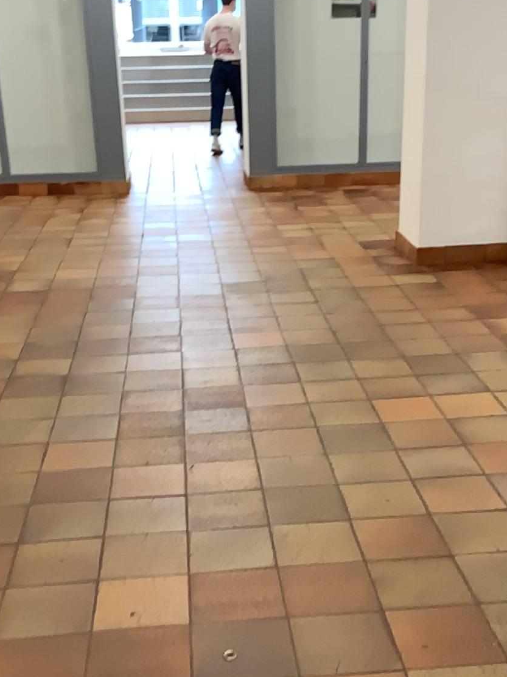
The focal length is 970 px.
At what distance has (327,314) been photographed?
16.4ft

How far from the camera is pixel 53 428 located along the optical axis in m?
3.73

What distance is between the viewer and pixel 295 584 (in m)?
2.64

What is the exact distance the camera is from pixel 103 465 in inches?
134

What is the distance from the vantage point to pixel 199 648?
7.79 feet

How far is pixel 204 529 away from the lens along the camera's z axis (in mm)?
2943

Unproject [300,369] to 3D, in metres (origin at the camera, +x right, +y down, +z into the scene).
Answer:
(0.21, 0.14, 4.28)

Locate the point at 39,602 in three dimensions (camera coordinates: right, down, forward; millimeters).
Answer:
(-573, 707, 2585)

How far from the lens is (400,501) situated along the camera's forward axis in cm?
309

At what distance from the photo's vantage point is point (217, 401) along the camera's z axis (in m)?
3.95

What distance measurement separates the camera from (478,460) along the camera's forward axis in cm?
335
